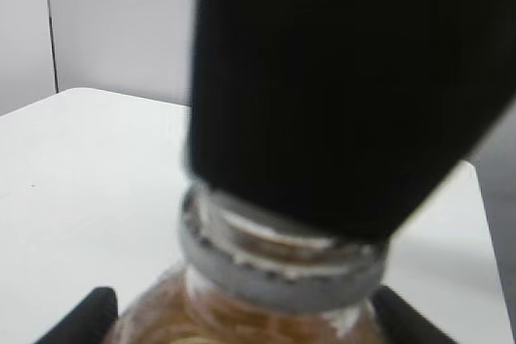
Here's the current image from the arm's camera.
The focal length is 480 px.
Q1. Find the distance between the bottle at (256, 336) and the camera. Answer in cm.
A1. 7.9

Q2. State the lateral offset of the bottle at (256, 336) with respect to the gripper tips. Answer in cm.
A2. right by 0.2

